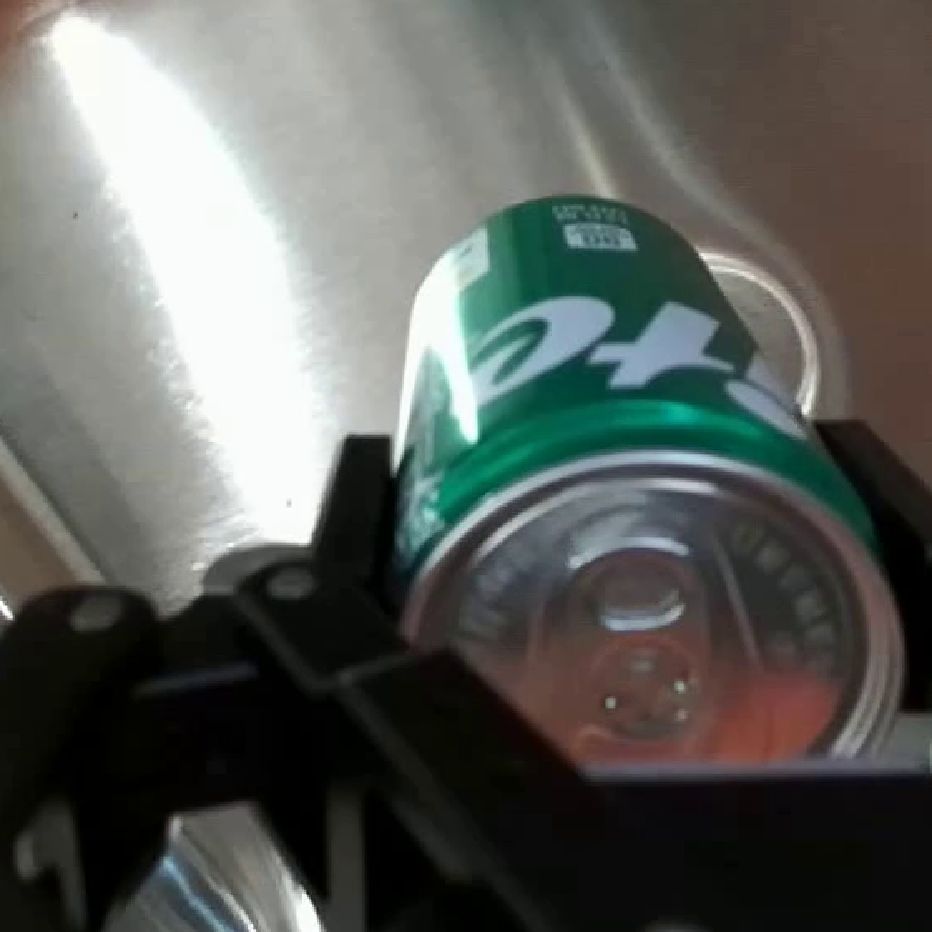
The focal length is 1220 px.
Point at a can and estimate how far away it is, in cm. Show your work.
Pixel: (635, 535)
Opposite edges: (397, 480), (844, 480)
Size in pixels = 844 - 397 = 447 px
Physical size ≈ 5.0 cm
Distance from the camera = focal length * physical size / size in pixels = 1220 * 5.0 / 447 = 13.6 cm
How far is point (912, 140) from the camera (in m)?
0.266
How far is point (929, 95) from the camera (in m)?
0.261
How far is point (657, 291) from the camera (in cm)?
16.3
